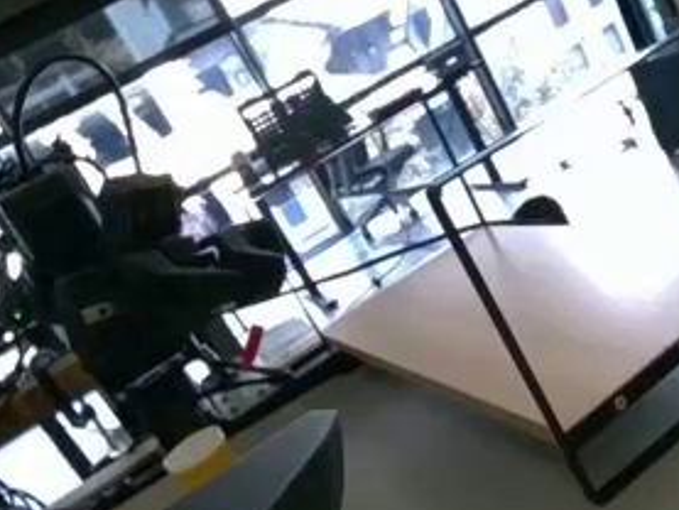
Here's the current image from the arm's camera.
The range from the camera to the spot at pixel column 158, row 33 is 3.4 metres.
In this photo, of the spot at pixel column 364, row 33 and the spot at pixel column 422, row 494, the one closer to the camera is the spot at pixel column 422, row 494.
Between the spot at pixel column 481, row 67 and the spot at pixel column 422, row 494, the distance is 3.1 metres.
